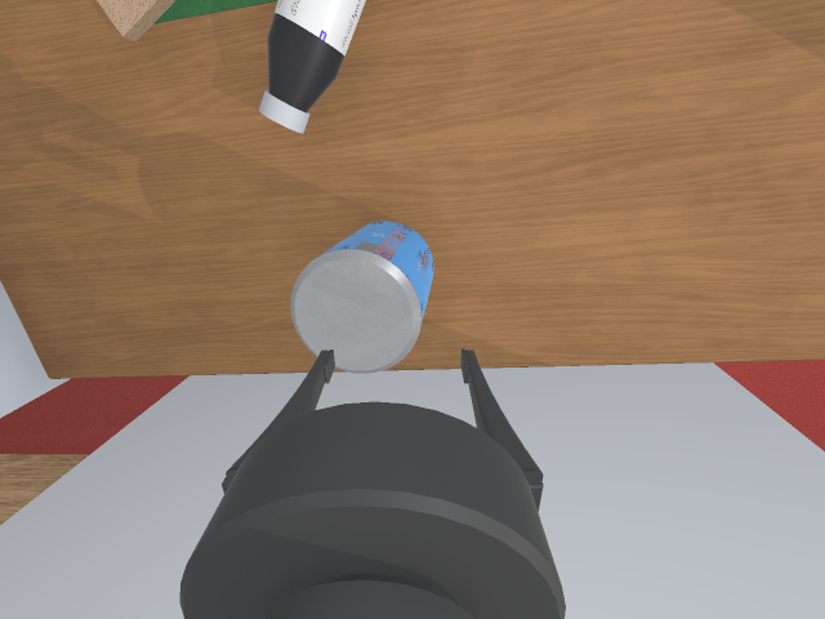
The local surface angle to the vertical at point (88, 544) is 0°.
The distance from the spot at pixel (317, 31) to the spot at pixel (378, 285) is 15 cm.
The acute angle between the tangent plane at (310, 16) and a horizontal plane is 14°.
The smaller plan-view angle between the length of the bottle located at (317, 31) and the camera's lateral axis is 62°.
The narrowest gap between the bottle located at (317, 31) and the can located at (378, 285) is 7 cm.
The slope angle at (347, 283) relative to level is 0°.
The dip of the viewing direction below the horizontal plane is 68°.
